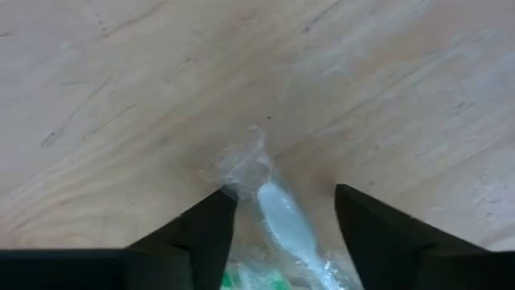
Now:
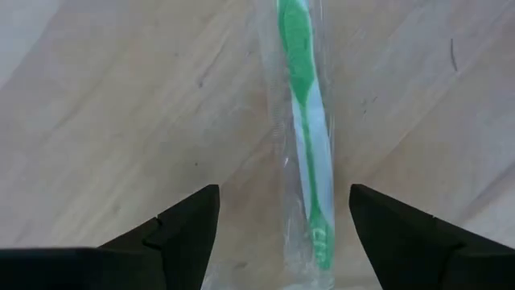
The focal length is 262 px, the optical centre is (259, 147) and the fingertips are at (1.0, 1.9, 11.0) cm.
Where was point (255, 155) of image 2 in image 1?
[332, 127]
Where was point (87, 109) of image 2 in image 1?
out of view
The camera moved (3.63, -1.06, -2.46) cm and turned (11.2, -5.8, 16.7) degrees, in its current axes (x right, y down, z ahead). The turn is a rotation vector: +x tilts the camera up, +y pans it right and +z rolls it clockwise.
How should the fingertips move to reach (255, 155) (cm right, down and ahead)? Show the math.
In image 1: (332, 127)
Lens distortion: small
Corrected for the turn = (332, 127) rotated by (-11.2, 5.8, -16.7) degrees = (359, 153)
Shift in x = 359 − 255 = 104 px
Pixels from centre = 359 − 259 = 100 px
Depth = (focal length × move right − pixels from centre × move ahead) ÷ shift = (262 × 3.63 − 100 × (-2.46)) ÷ 104 = (951.06 − (-246)) ÷ 104 = 1197.06 ÷ 104 = 11.5 cm
Right of the camera = (x − centre x) × depth ÷ focal length = (255 − 259) × 11.5 ÷ 262 = -0.2 cm
Down from the camera = (y − centre y) × depth ÷ focal length = (155 − 147) × 11.5 ÷ 262 = 0.4 cm
From the fingertips = (right, down, depth) − fingertips = (-0.2, 0.4, 11.5) − (1.0, 1.9, 11.0) = (-1.2, -1.5, 0.5) cm
Would the fingertips close on that exact spot? maybe
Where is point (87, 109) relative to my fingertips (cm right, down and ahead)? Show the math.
In image 1: out of view, so can't triangulate
Depth ≈ 10.9 cm
Right of the camera = (x − centre x) × depth ÷ focal length = (87 − 259) × 10.9 ÷ 262 = -7.2 cm
Down from the camera = (y − centre y) × depth ÷ focal length = (109 − 147) × 10.9 ÷ 262 = -1.6 cm
From the fingertips = (right, down, depth) − fingertips = (-7.2, -1.6, 10.9) − (1.0, 1.9, 11.0) = (-8.2, -3.5, -0.1) cm
Would the fingertips close on that exact spot? no
